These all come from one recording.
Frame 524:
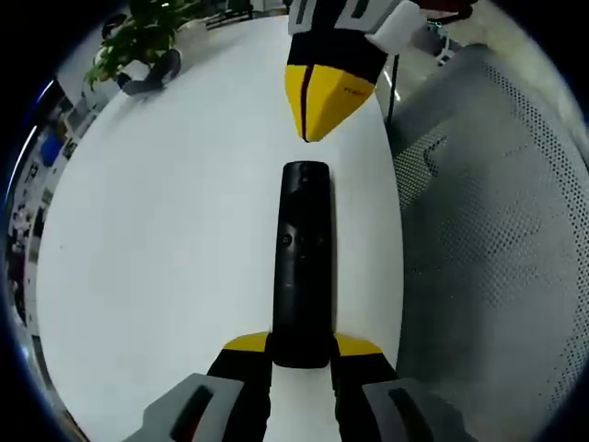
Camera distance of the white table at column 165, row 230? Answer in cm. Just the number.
15.5
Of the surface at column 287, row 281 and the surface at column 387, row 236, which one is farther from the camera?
surface at column 387, row 236
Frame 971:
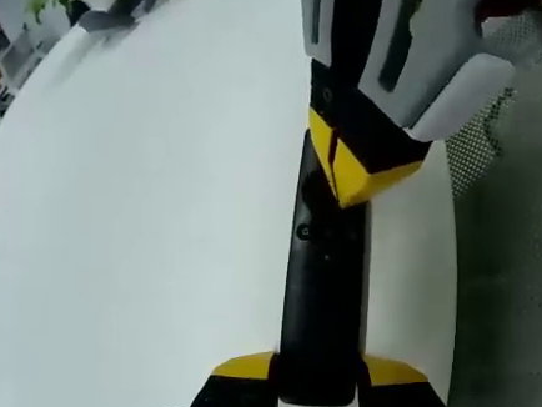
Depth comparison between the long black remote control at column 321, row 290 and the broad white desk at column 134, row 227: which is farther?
broad white desk
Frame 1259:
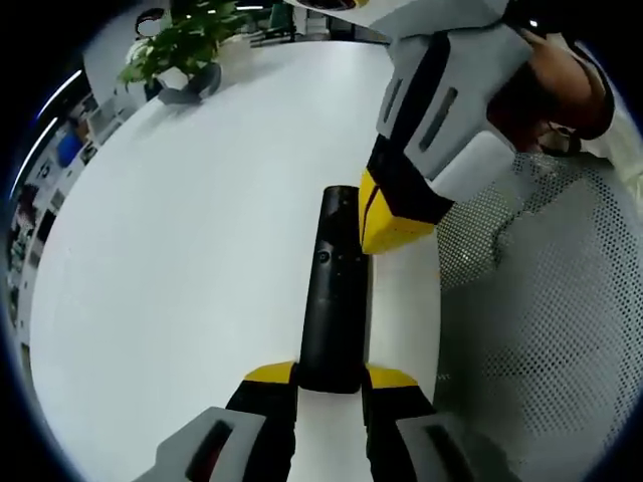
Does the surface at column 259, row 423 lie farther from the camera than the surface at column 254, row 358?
no
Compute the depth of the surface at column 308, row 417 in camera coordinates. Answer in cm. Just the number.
11.2
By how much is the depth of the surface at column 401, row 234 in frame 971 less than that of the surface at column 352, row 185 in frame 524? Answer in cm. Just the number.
2.4
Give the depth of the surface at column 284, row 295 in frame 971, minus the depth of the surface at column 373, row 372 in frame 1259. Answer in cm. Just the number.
3.4
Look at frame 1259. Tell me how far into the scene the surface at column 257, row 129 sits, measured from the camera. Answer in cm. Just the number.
24.4
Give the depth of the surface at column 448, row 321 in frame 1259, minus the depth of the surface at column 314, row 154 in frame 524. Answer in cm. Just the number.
-3.0
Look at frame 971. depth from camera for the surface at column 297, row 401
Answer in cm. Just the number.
10.3
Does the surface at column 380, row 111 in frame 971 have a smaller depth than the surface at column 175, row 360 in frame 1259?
yes
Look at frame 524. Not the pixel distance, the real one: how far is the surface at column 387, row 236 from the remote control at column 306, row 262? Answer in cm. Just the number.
7.2
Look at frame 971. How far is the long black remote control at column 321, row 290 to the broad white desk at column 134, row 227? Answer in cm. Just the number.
13.8
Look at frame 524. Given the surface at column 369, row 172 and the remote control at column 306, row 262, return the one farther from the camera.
surface at column 369, row 172
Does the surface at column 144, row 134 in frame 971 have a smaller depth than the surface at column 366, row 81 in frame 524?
no
